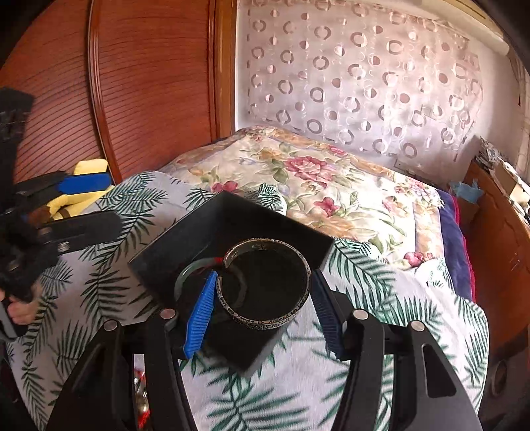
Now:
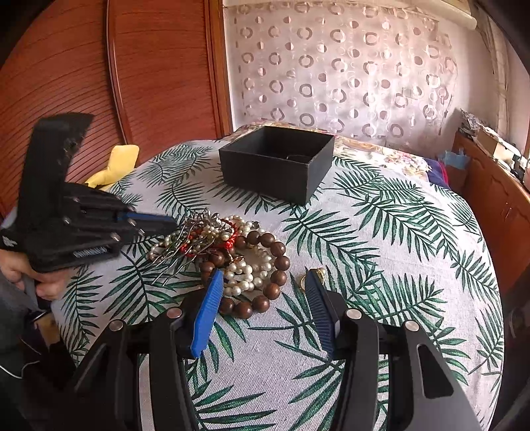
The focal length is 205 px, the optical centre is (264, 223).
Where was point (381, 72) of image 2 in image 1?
[401, 85]
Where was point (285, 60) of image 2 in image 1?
[298, 60]
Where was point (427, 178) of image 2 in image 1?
[438, 216]
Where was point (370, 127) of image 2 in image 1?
[382, 142]
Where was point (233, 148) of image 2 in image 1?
[154, 251]
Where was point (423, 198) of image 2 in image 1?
[438, 339]
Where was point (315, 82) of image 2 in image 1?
[328, 86]
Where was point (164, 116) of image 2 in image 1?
[150, 116]
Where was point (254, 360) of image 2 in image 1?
out of view
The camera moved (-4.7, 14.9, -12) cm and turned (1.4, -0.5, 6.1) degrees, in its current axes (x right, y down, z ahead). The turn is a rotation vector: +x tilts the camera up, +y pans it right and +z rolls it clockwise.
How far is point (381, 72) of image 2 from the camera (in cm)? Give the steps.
In image 1: (401, 85)
Lens distortion: too large to triangulate
Depth ≈ 123.7 cm
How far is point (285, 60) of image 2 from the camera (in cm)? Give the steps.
In image 1: (298, 60)
Lens distortion: too large to triangulate
Depth ≈ 155.0 cm
